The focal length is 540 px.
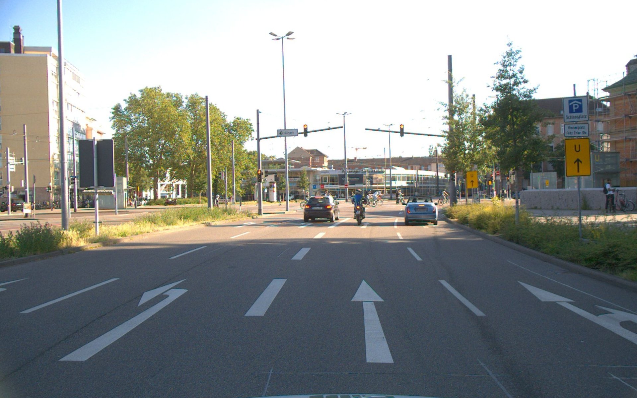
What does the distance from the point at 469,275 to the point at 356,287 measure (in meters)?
2.69

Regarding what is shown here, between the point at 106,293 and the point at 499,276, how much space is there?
7098 mm

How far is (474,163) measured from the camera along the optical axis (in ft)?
95.8

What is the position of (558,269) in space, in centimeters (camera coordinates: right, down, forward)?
(496, 148, 1134)

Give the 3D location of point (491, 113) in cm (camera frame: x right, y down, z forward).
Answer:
(606, -285, 1936)

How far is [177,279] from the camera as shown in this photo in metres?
9.97

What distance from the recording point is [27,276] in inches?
407

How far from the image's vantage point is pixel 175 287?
29.8 ft

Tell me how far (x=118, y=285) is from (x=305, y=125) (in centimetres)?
2962

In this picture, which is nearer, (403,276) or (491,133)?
(403,276)

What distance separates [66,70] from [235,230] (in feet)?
31.2

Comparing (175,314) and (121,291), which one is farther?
(121,291)

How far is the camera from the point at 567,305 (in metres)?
7.54

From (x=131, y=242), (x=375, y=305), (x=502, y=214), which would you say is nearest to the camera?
(x=375, y=305)

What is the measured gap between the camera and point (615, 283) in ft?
30.9

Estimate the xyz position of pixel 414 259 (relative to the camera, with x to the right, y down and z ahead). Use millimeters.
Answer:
(2212, 1478, 13008)

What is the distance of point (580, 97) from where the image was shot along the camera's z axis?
43.2 feet

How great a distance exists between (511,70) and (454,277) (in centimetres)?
1099

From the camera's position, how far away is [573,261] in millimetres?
11549

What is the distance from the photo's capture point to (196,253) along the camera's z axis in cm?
1406

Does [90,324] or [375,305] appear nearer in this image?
[90,324]

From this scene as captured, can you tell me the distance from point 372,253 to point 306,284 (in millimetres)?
4960

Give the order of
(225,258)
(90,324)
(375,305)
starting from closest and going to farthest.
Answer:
(90,324) < (375,305) < (225,258)
